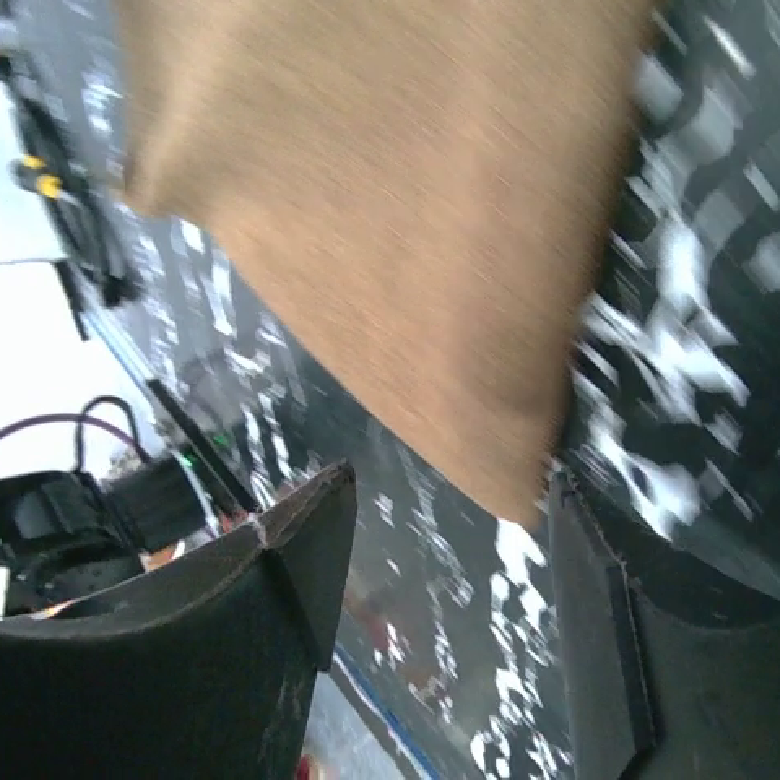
Please estimate the fingertips' distance from the brown napkin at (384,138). Use inches. Leave out the unit. 3.4
